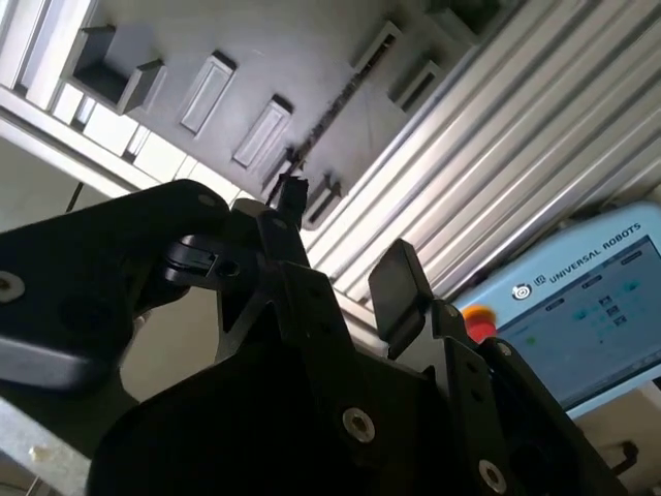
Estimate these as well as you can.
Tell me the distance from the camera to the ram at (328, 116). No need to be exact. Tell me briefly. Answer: 12 inches from the camera.
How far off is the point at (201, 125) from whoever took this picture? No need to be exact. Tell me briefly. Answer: Approximately 11 inches.
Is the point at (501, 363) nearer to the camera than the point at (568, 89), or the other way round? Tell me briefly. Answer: The point at (501, 363), by the look of it.
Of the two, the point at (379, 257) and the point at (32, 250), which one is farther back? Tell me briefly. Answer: The farther one is the point at (379, 257).
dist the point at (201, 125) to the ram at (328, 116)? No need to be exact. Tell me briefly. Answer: Roughly 4 inches.
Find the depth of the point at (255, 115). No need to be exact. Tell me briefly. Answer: The depth is 11 inches.
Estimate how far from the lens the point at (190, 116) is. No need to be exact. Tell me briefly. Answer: It's roughly 11 inches from the lens.
